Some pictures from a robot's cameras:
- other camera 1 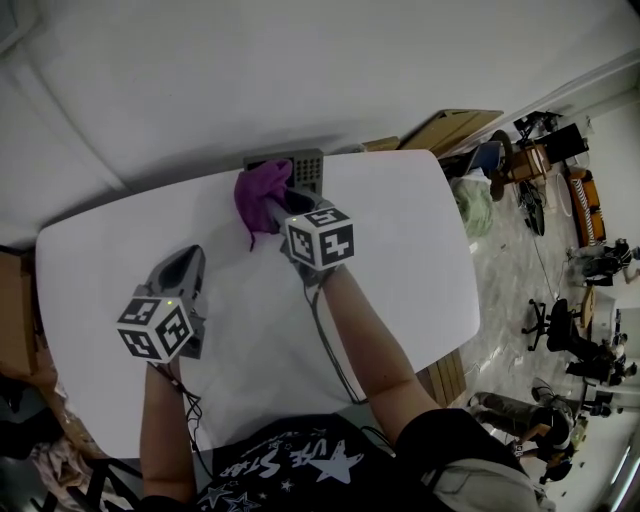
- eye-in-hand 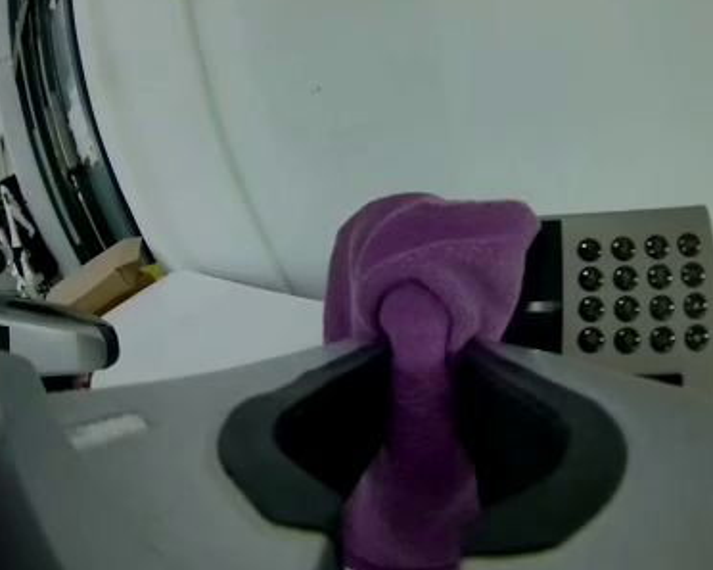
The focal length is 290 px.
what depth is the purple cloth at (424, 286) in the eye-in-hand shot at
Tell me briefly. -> Roughly 101 mm.
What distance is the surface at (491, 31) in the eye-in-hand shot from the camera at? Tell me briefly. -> 149 mm or so.
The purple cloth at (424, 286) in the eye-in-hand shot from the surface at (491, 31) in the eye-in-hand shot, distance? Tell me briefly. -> About 211 mm, straight-line.
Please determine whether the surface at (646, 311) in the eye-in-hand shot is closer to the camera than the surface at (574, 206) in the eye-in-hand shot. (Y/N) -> Y
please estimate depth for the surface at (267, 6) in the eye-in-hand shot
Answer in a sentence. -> The depth is 209 mm.
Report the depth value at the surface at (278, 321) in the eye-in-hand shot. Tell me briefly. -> Somewhere near 335 mm.
